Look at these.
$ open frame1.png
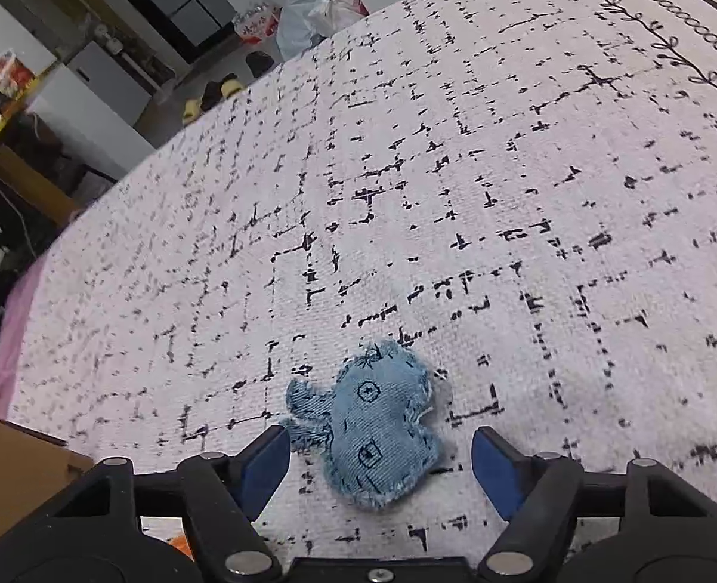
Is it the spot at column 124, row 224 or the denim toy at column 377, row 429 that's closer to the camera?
That's the denim toy at column 377, row 429.
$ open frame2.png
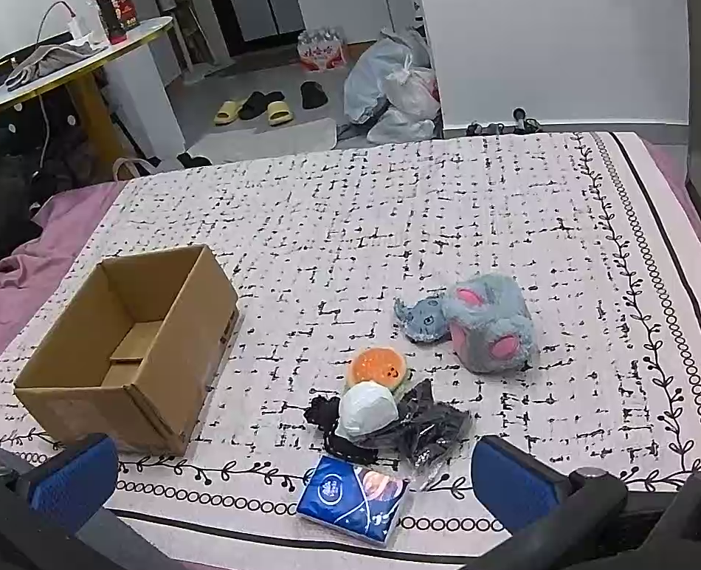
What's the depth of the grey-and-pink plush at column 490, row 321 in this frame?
It's 18.1 inches away.
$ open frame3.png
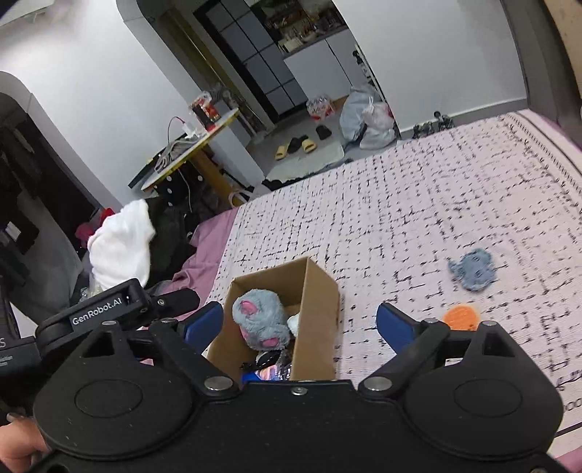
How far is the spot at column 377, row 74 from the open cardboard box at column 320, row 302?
About 56.0 inches, straight-line.
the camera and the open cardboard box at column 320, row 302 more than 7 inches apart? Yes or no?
Yes
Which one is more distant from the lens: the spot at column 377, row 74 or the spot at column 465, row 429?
The spot at column 377, row 74 is further.
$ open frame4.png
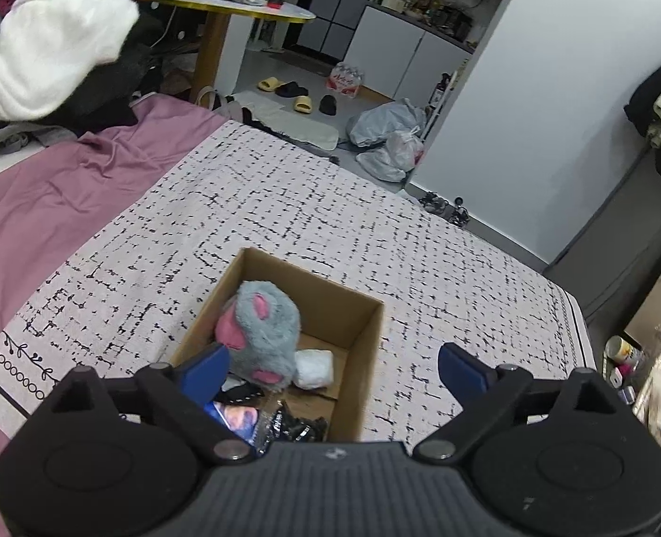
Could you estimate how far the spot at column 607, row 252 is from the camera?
48.3 inches from the camera.
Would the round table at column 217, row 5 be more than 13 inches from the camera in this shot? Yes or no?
Yes
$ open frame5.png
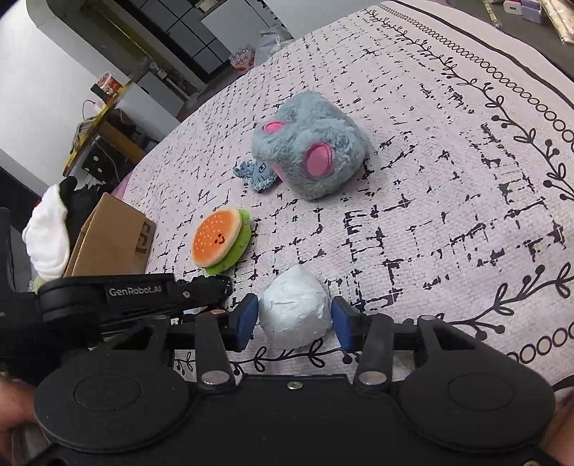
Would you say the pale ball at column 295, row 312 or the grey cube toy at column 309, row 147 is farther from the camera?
The grey cube toy lies farther out.
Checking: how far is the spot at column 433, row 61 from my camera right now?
Somewhere near 8.3 inches.
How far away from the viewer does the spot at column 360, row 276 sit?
Depth: 6.3 inches.
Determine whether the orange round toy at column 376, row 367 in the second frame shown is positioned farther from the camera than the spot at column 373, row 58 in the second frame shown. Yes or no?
No
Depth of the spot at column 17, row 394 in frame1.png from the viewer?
Approximately 16.8 inches.
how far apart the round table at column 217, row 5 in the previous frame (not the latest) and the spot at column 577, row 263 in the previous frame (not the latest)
Looks like 71.0 inches.
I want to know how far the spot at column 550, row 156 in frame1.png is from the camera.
7.9 inches.
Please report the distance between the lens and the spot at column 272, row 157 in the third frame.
The depth is 97.8 inches.
